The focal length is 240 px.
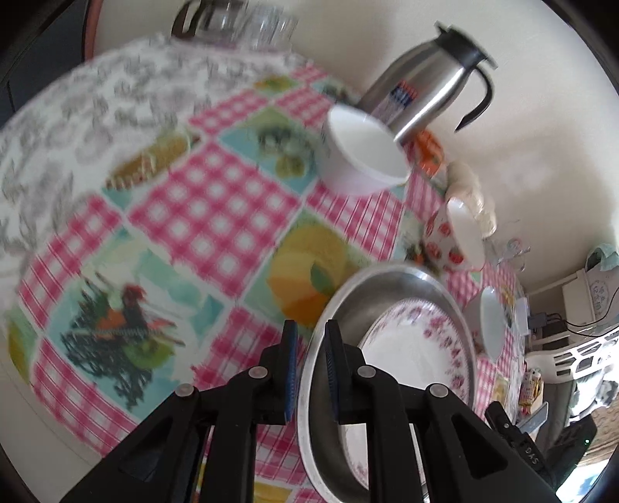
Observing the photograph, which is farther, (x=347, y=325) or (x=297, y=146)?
(x=297, y=146)

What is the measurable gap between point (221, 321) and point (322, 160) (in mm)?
194

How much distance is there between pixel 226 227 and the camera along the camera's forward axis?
0.638ft

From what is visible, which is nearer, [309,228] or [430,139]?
[309,228]

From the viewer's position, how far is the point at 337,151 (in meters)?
0.21

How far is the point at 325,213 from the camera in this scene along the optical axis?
0.823 ft

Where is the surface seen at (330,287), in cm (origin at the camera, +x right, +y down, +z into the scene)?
(2.0, 2.0, 22.3)

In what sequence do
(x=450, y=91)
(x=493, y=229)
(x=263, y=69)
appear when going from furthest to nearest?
(x=493, y=229), (x=263, y=69), (x=450, y=91)

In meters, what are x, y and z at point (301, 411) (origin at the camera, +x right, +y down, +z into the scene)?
(-0.004, 0.079, 0.113)

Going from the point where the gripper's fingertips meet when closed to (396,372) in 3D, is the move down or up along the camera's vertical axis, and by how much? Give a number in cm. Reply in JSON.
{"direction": "down", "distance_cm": 6.1}

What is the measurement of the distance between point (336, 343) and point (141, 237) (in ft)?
0.55

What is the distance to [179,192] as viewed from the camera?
183mm

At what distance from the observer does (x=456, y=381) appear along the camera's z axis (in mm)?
205

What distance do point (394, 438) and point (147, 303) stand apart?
6.77 inches

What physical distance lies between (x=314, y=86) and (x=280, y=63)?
94 millimetres

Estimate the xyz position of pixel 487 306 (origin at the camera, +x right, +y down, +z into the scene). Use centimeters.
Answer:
(29.3, 6.5, 30.4)

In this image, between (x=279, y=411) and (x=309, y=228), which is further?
(x=309, y=228)

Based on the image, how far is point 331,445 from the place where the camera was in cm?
12.1

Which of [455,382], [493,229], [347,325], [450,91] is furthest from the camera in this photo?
[493,229]

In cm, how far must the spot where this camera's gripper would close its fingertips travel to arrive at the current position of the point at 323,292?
8.9

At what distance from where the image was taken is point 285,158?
252 millimetres

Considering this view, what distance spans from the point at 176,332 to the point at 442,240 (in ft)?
1.03

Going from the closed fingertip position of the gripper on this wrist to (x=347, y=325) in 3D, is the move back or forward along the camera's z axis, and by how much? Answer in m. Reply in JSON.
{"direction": "forward", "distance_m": 0.041}

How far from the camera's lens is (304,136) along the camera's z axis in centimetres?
28.0

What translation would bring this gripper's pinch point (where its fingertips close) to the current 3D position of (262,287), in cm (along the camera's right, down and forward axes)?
(-3.7, -1.8, 6.3)

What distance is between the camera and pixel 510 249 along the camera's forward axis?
16.62 inches

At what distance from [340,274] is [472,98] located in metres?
0.52
